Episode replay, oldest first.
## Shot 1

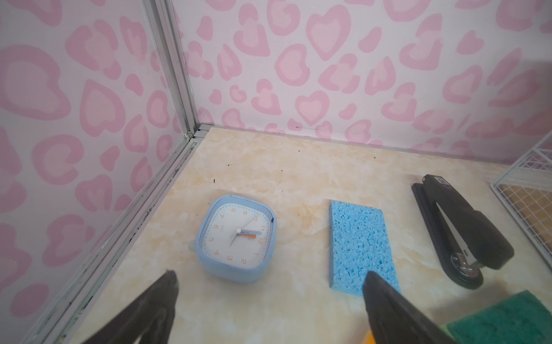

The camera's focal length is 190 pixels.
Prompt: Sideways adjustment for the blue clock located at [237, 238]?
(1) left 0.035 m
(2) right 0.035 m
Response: (1) left 0.035 m

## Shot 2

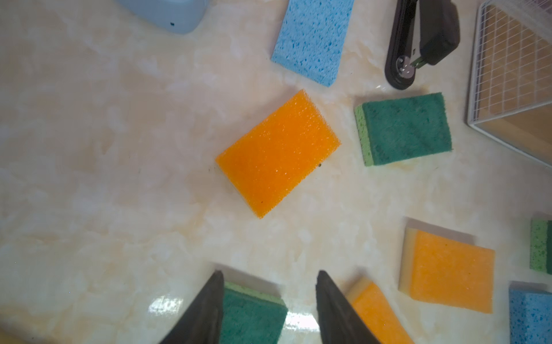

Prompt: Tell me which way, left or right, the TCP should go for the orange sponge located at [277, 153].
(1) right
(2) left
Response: (1) right

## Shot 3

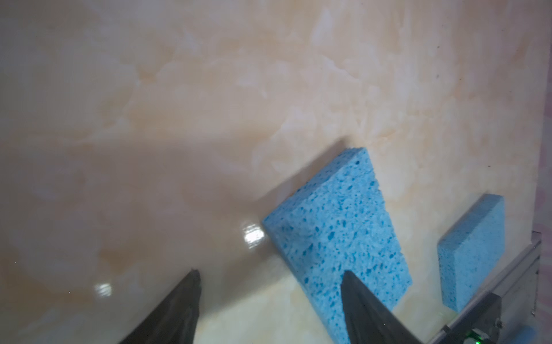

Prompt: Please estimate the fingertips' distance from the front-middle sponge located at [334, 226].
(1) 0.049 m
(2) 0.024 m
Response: (1) 0.049 m

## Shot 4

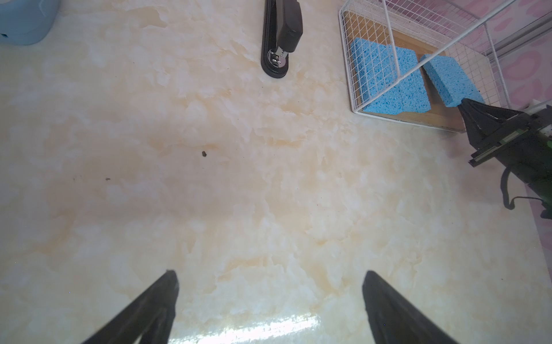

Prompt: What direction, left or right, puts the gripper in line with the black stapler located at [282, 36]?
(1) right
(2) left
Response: (1) right

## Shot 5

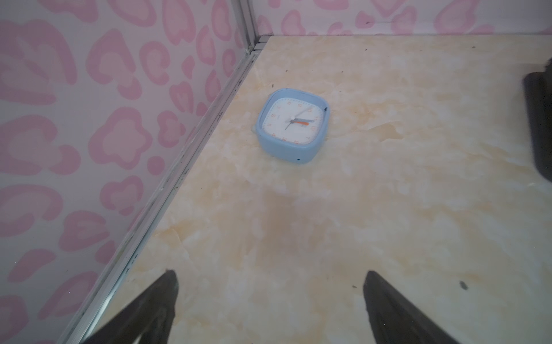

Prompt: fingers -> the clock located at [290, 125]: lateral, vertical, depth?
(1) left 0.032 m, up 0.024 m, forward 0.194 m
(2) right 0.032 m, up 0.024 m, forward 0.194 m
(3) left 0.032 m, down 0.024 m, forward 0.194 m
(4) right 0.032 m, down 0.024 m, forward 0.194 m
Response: (2) right 0.032 m, up 0.024 m, forward 0.194 m

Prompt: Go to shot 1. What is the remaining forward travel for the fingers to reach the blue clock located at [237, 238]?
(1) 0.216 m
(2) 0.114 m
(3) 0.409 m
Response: (2) 0.114 m

